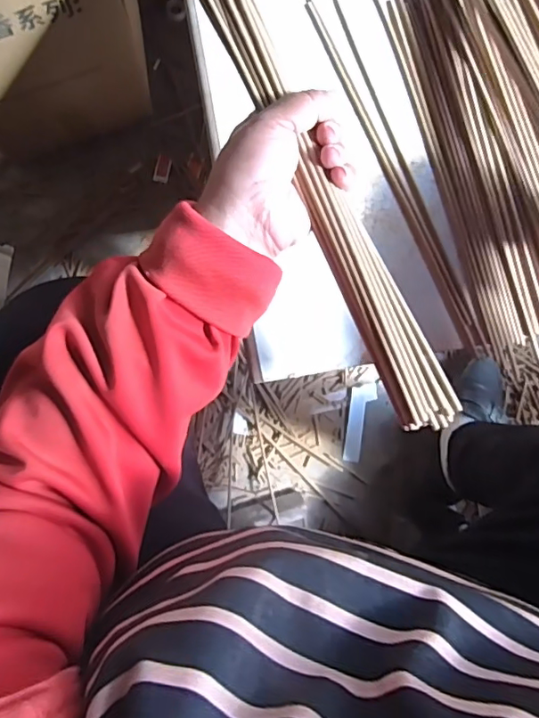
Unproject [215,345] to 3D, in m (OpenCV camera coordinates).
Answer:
(-0.030, -0.010, 0.278)

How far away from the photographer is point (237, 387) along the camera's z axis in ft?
2.625

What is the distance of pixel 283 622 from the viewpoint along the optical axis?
0.223 m

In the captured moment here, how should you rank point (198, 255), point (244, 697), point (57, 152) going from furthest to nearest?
1. point (57, 152)
2. point (198, 255)
3. point (244, 697)

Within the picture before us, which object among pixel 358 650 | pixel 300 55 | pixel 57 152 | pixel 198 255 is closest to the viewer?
pixel 358 650

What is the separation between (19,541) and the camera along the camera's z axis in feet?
0.767

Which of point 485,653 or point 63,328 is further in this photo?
point 63,328

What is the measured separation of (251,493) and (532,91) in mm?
624

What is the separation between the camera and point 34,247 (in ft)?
2.543

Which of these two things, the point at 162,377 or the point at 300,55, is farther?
the point at 300,55

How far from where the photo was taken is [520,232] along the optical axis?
0.398 metres

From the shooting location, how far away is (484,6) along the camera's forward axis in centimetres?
38.9

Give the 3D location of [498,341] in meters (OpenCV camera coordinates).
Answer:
(0.167, -0.018, 0.398)

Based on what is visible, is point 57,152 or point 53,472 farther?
point 57,152

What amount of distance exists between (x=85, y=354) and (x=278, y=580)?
138mm

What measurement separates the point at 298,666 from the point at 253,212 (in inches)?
7.78

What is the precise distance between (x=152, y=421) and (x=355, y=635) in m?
0.126

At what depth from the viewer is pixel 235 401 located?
2.625 ft

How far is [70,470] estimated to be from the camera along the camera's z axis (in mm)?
265

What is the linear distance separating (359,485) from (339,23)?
63.9cm

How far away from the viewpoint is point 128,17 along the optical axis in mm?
548

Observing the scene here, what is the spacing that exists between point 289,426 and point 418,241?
468mm

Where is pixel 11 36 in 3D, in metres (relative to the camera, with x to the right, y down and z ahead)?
(-0.302, -0.375, 0.508)
